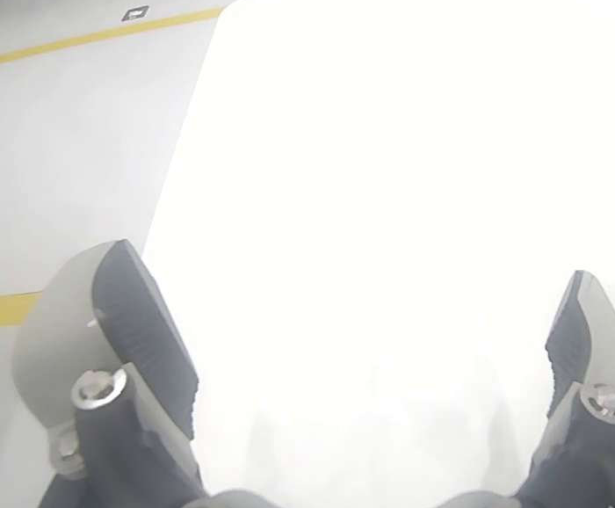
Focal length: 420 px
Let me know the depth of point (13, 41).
I'd say 2389 mm.
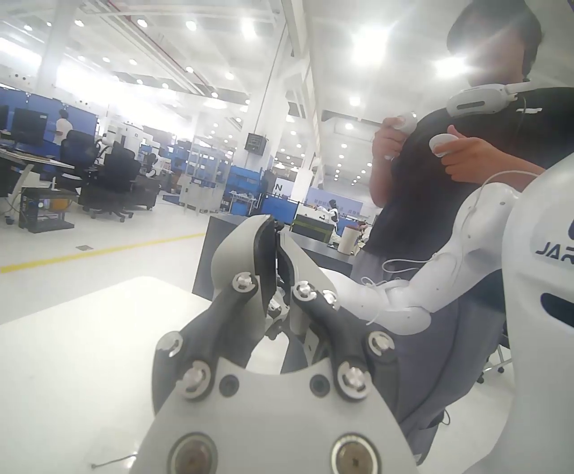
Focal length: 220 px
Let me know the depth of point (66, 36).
I'd say 4570 mm.
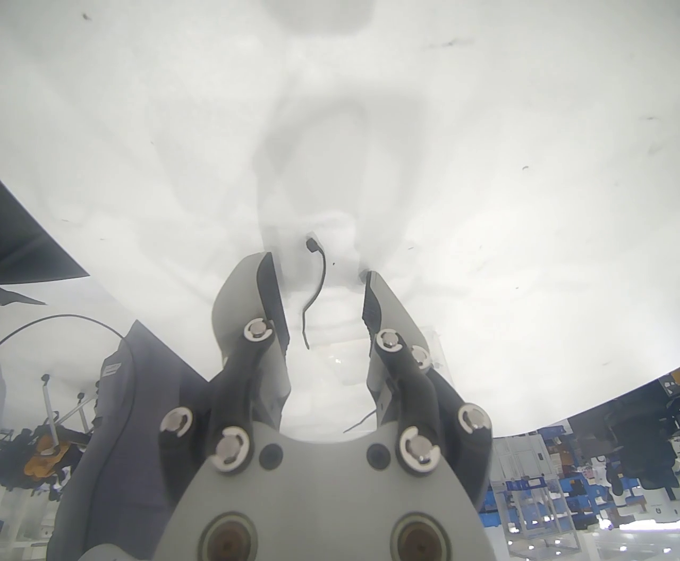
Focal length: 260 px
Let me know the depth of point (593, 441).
I'd say 3034 mm.
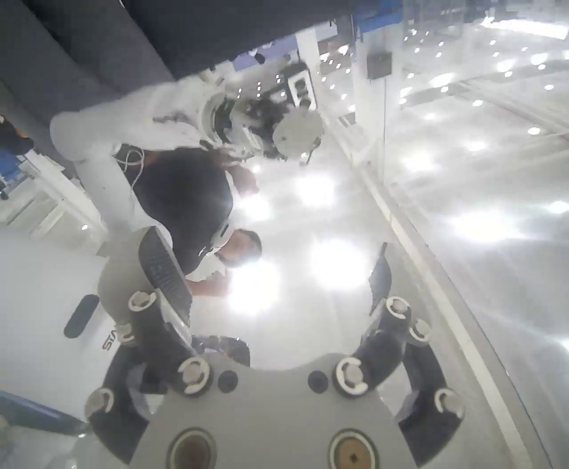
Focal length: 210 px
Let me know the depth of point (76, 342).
I'd say 296 mm.
